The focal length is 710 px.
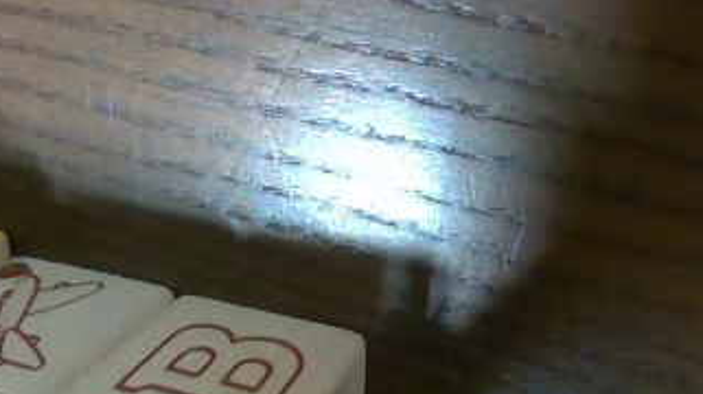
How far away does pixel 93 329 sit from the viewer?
94 millimetres

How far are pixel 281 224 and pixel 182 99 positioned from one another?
0.020m

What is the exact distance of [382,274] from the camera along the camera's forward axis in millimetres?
91

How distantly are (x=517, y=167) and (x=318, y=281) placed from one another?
31 mm

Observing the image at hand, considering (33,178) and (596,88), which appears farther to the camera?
(33,178)

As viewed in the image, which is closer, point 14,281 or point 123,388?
point 123,388

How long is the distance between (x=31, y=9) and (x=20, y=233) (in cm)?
3.5

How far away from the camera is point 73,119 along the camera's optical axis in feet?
0.328

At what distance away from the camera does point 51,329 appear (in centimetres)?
9.3

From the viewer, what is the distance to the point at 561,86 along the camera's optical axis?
7.6 centimetres

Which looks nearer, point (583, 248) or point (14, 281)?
point (583, 248)

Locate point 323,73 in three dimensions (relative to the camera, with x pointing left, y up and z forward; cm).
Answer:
(0.3, 1.4, 8.5)

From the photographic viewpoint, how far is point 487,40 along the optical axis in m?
0.077

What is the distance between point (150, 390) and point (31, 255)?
0.041 metres

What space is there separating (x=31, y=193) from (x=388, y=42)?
0.061 metres

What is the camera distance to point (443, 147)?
8.3cm

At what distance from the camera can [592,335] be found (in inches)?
3.30

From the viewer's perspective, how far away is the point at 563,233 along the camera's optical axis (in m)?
0.081

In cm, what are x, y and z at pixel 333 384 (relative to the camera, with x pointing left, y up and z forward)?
(0.2, -2.3, 8.6)

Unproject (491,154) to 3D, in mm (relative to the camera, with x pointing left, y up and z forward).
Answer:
(-16, 5, 81)

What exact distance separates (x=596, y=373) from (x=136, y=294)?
0.064m
